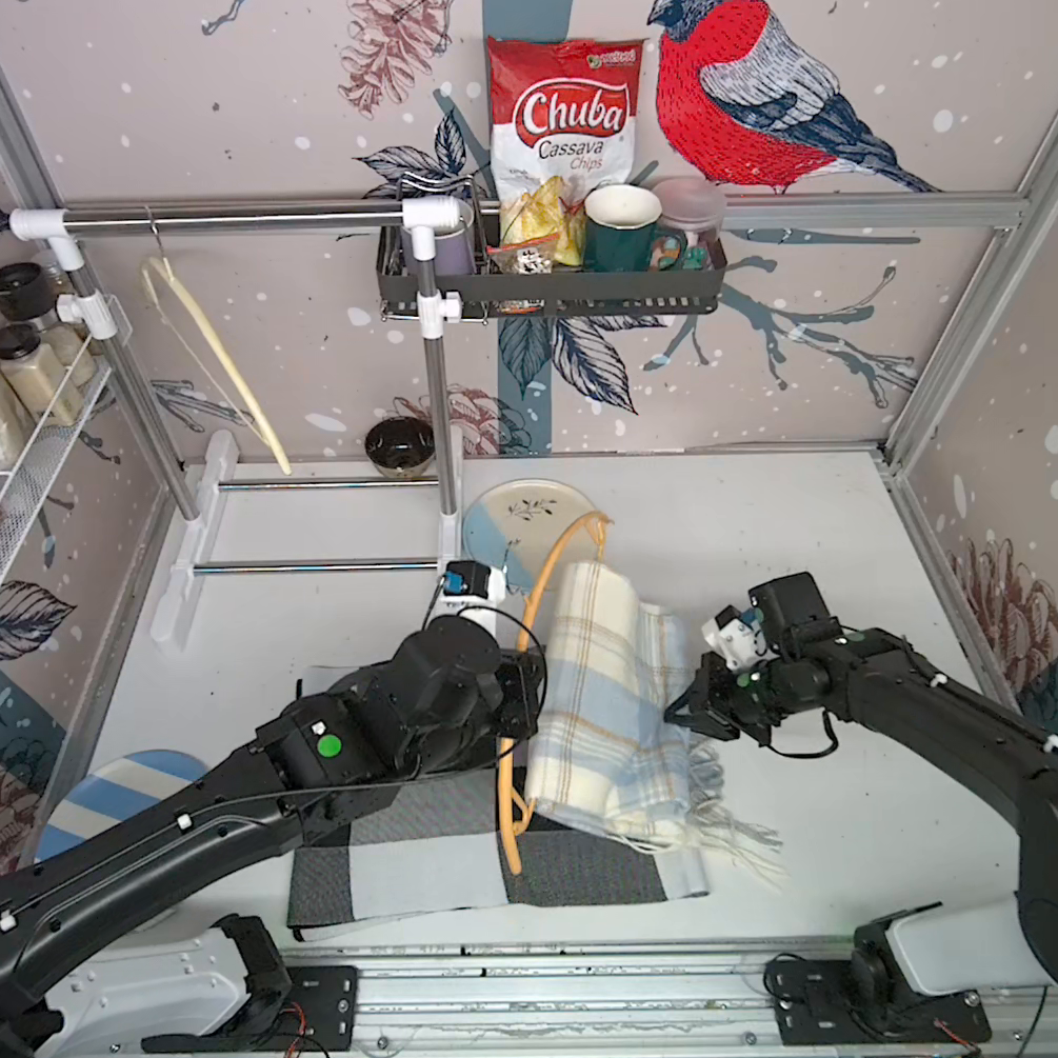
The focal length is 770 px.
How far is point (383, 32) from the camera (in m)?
0.831
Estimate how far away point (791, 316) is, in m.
1.129
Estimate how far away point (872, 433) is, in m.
1.268
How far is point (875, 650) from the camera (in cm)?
64.8
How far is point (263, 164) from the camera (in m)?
0.926
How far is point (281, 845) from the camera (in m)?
0.481
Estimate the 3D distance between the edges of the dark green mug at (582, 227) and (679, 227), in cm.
11.0
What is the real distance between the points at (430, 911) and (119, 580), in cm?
68.1
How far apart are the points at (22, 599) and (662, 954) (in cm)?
82.2
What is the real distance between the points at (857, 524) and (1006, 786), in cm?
72.7
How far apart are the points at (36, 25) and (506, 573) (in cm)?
75.8
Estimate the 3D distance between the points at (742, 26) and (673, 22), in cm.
7.6
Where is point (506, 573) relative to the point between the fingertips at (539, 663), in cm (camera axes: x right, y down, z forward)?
-3.2, -8.9, -6.3
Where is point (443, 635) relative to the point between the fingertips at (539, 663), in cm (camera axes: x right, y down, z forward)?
-7.7, -5.6, -19.2
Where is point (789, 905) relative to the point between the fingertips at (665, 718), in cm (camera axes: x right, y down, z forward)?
11.9, 18.5, -5.4
